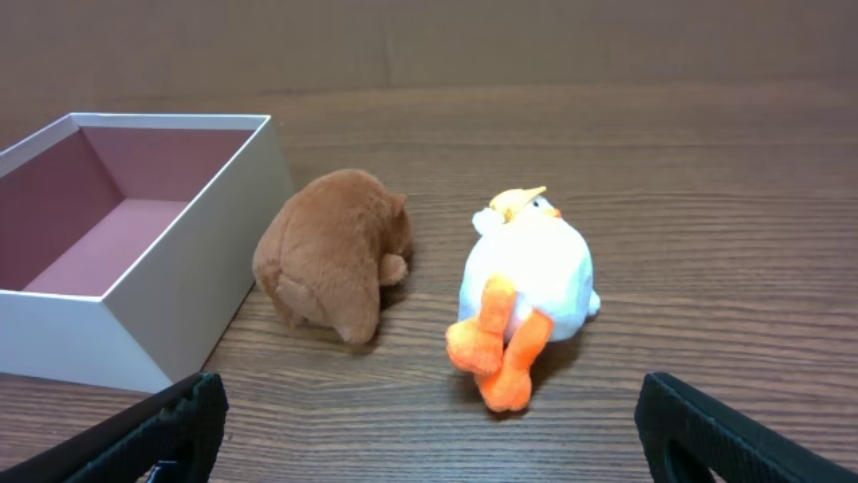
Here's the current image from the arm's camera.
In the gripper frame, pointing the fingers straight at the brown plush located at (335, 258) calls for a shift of 5.3 centimeters to the left and 4.3 centimeters down.
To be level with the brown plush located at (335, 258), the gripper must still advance 15.3 centimeters.
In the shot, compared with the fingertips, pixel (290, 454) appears lower.
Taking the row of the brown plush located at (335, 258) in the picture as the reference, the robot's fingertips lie below it.
